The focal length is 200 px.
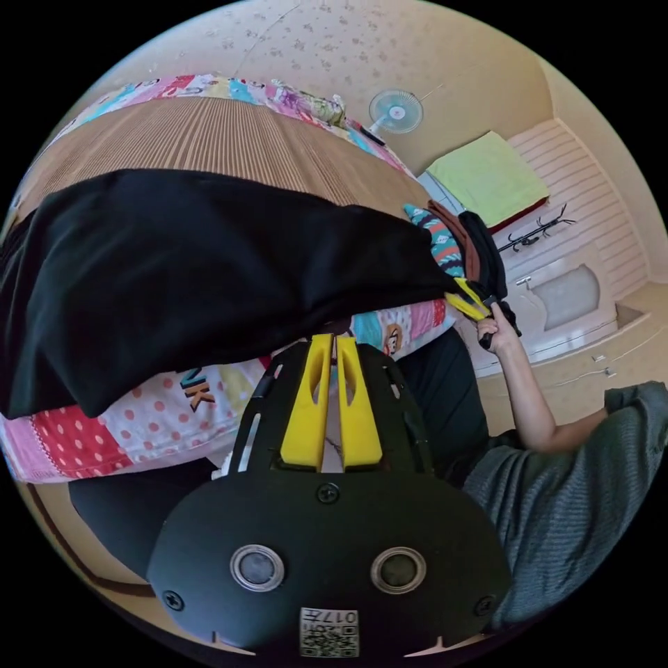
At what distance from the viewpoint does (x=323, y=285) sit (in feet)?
0.792

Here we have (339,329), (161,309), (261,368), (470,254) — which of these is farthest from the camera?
(470,254)

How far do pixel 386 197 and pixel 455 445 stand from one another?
811mm

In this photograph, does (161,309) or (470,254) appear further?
(470,254)

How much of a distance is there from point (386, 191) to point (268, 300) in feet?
2.490

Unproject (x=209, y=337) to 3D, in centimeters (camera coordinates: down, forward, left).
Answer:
(-0.5, 15.9, 11.7)

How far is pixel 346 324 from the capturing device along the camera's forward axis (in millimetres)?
284

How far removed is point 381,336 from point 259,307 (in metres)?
0.213

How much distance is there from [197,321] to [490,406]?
5.876ft

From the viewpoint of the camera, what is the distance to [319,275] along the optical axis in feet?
0.793

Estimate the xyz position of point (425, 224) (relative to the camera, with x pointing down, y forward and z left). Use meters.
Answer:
(-0.451, 0.634, -0.337)

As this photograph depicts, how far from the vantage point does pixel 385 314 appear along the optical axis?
34.4cm

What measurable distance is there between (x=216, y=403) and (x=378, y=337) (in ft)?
0.840

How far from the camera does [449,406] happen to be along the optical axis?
1.426 feet

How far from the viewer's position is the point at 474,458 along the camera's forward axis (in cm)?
29.4

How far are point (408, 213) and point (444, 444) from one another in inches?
31.79

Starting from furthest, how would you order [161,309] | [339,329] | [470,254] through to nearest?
[470,254] > [339,329] > [161,309]

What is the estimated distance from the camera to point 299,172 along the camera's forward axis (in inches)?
13.86

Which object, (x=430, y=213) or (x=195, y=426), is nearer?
(x=195, y=426)

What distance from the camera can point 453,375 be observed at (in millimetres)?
472

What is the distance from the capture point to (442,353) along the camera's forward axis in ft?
1.656

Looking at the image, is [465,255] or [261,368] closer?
[261,368]

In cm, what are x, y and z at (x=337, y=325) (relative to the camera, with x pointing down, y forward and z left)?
(-2.3, 27.4, 0.1)
